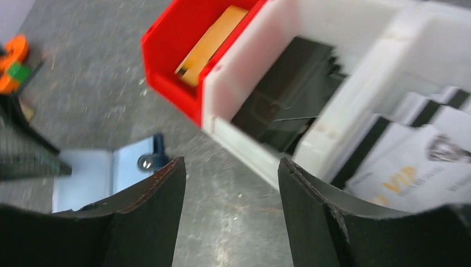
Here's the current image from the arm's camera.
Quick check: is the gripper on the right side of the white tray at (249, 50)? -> No.
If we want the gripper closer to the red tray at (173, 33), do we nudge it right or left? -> Left.
